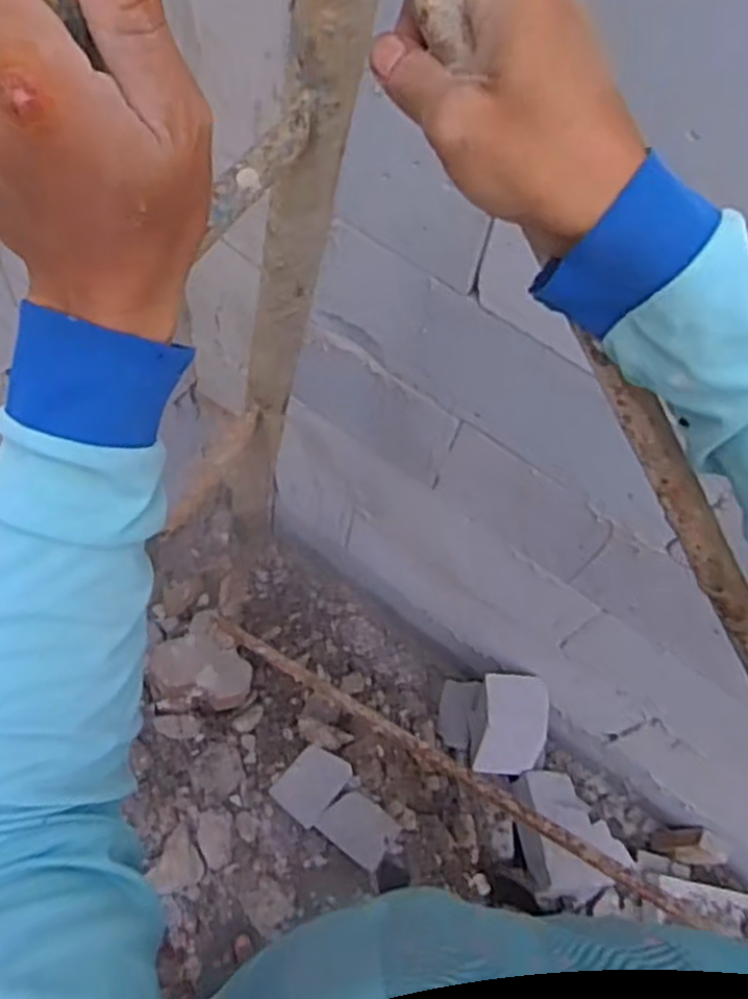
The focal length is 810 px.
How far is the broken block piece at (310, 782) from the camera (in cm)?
152.7
